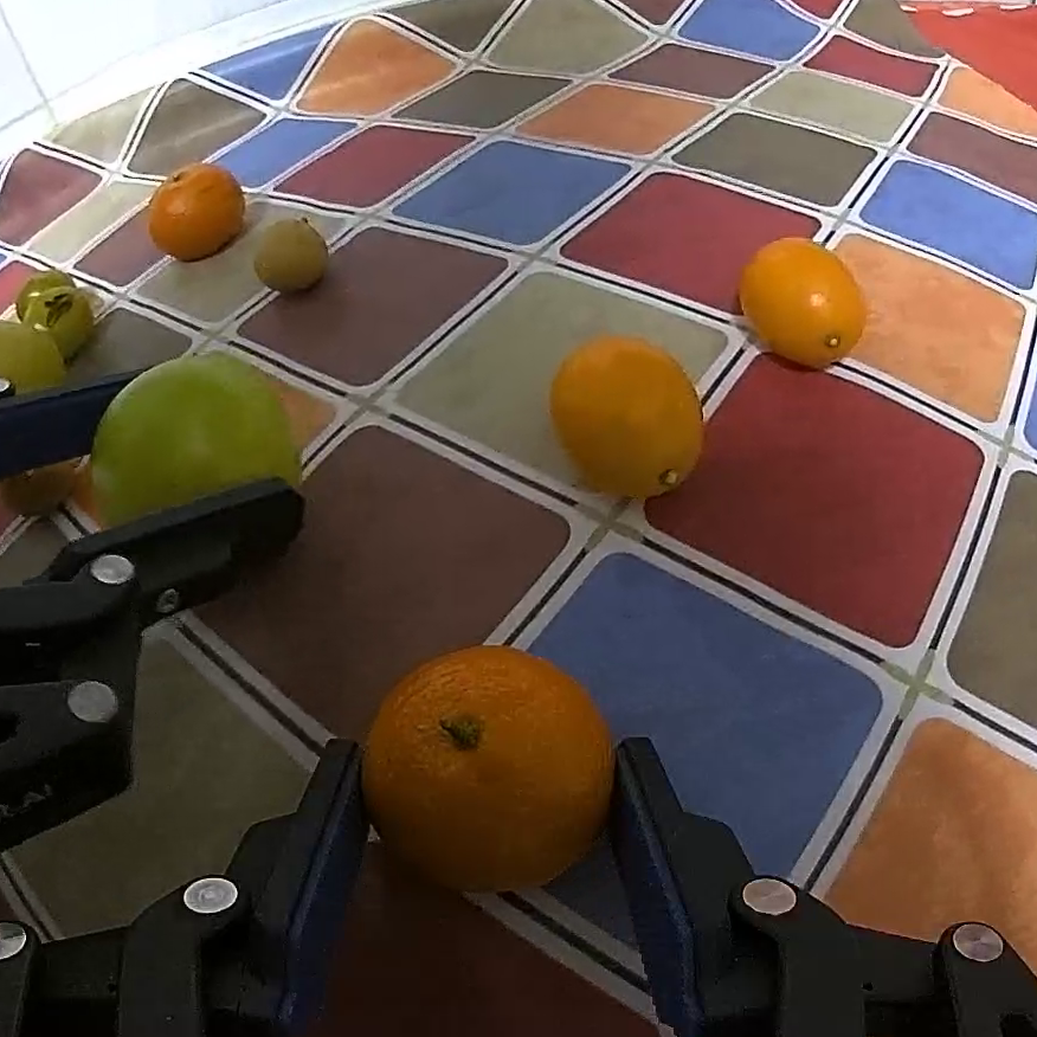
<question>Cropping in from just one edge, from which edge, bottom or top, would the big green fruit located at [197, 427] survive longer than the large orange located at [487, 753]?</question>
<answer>bottom</answer>
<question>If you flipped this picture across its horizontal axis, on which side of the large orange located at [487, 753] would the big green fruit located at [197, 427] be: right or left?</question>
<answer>left</answer>
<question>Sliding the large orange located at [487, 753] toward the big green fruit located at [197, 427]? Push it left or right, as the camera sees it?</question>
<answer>left</answer>
